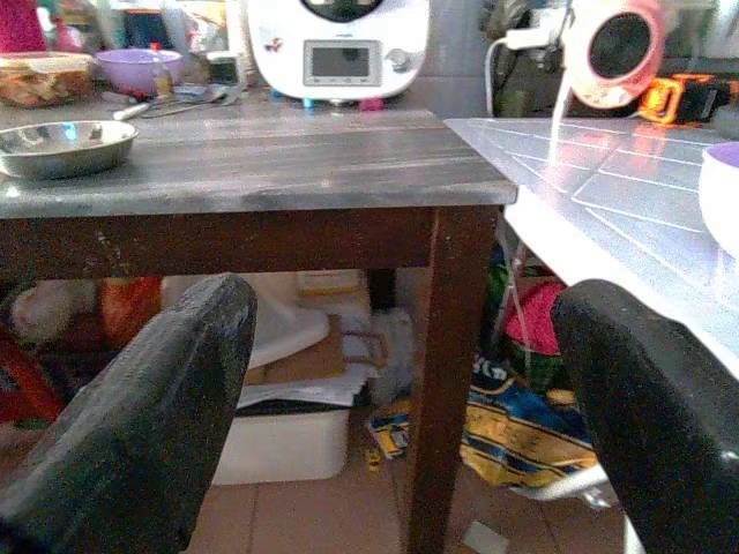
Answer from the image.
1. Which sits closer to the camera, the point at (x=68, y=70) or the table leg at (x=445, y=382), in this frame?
The table leg at (x=445, y=382)
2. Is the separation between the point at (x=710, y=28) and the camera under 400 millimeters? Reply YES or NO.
NO
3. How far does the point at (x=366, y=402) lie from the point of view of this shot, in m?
0.852 meters
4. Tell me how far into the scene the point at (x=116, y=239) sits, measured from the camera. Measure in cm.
43.0 centimeters
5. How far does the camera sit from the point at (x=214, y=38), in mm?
895 millimeters
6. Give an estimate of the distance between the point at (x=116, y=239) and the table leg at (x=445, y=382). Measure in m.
0.382 meters
